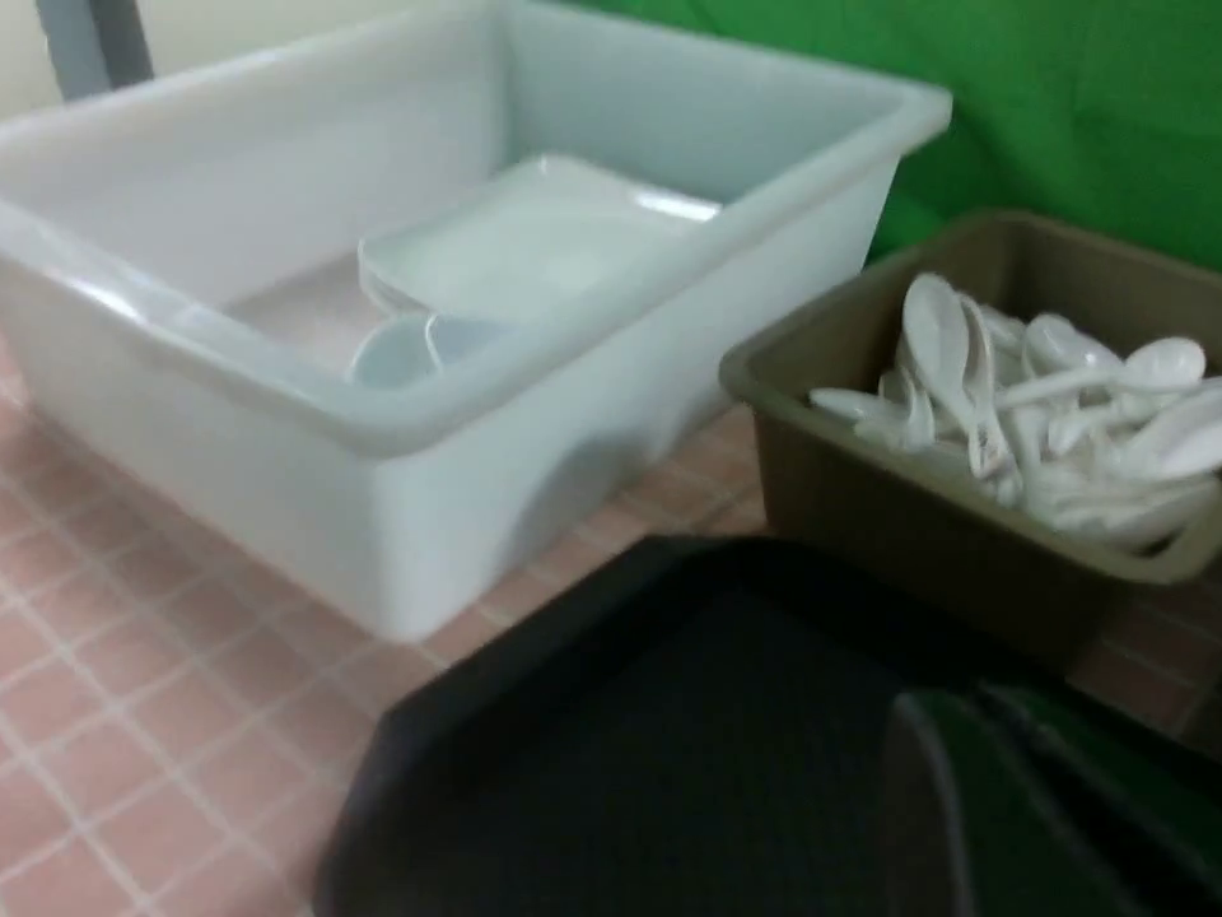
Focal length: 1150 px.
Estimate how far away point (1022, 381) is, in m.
0.658
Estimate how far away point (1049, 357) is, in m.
0.669
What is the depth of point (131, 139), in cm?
73.3
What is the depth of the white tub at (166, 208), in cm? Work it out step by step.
Actual span ≈ 53.3 cm
Opposite edges: (58, 422), (884, 195)
Span in pixels = √((884 - 58)² + (422 - 195)²) = 857 px
Distance = focal length × actual span / span in pixels = 1150 × 53.3 / 857 = 71.5 cm
